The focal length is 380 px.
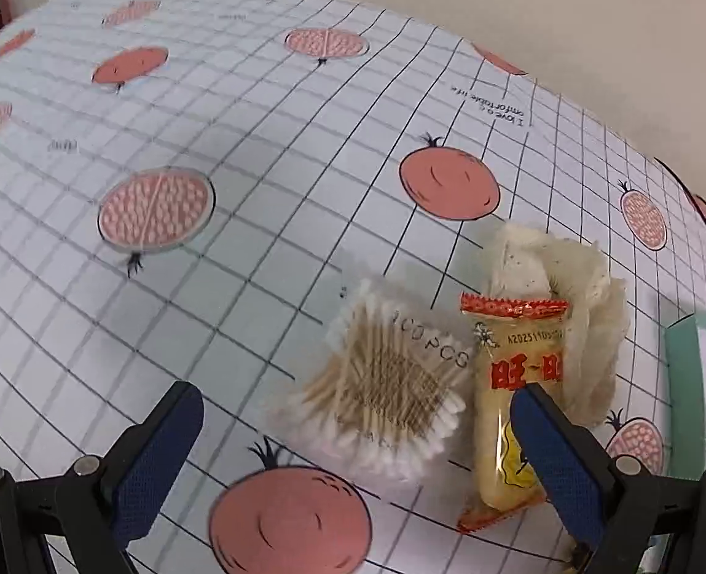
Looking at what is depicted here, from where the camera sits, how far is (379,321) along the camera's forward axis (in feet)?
0.494

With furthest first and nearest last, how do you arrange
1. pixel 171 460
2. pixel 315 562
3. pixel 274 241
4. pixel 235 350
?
pixel 274 241 → pixel 235 350 → pixel 315 562 → pixel 171 460

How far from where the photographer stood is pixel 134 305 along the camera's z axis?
0.165 metres

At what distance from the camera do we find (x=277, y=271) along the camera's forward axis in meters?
0.184

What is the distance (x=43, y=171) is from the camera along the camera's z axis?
188mm

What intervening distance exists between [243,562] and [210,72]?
0.317 m

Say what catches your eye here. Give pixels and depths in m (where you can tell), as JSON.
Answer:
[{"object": "yellow snack packet", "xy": [510, 410]}, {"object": "cream fluffy scrunchie", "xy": [578, 300], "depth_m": 0.148}]

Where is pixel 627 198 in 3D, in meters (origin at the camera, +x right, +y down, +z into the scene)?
(0.243, -0.077, 0.262)

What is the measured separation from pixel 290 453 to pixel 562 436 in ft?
0.366

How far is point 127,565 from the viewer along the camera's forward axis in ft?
0.130

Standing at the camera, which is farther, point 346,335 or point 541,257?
point 541,257

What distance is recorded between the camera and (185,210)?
0.628ft

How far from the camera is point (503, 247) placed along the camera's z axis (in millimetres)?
178

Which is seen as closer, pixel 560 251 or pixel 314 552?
pixel 314 552

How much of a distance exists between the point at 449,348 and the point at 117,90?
304 mm

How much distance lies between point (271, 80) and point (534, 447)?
278 mm

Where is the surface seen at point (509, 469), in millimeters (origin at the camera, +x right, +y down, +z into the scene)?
(62, 72, 128)

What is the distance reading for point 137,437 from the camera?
0.075 m
